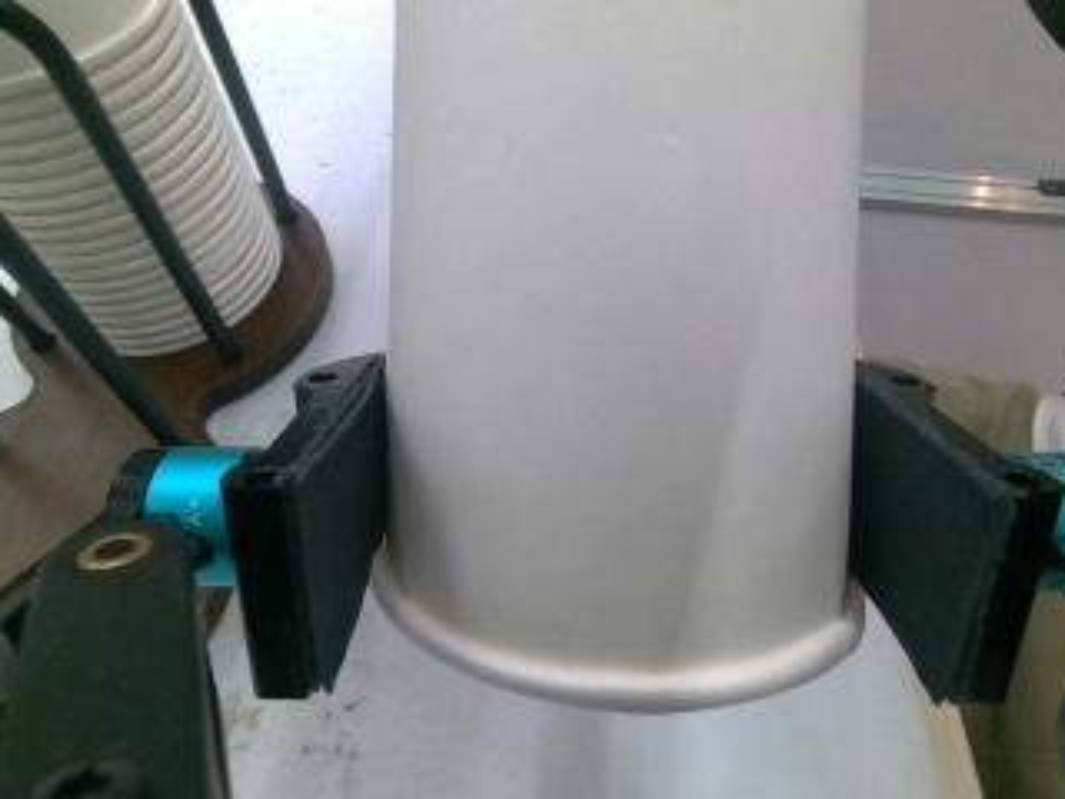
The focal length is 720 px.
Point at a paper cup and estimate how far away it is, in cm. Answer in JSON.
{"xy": [627, 314], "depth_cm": 7.5}
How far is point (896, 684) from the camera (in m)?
0.181
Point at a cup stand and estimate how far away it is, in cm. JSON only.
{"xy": [287, 301], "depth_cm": 24.3}
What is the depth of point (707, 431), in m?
0.078
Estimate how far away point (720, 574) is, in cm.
8.0
